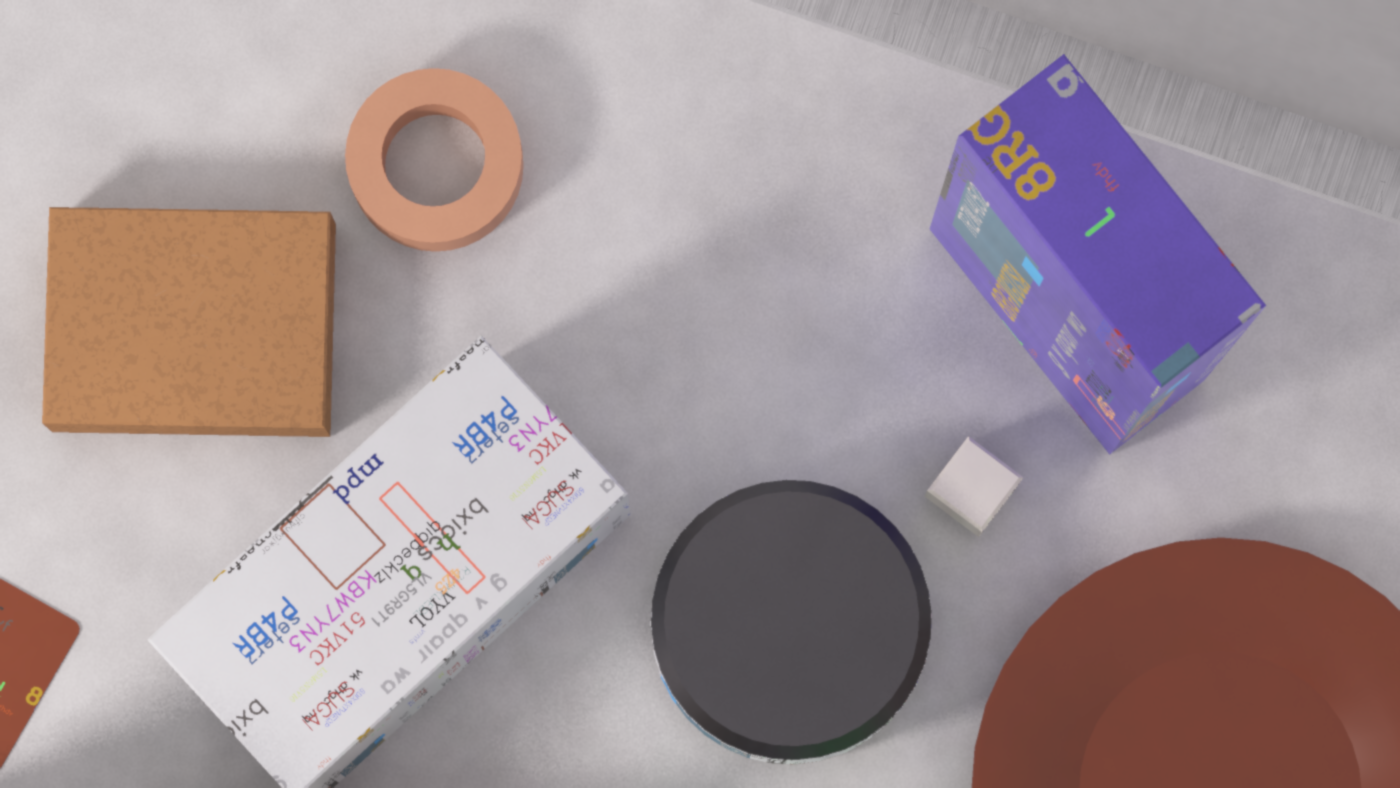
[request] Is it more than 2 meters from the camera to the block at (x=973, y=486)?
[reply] no
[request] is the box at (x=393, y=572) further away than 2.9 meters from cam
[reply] no
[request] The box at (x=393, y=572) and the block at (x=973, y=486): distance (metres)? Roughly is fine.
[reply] 0.2
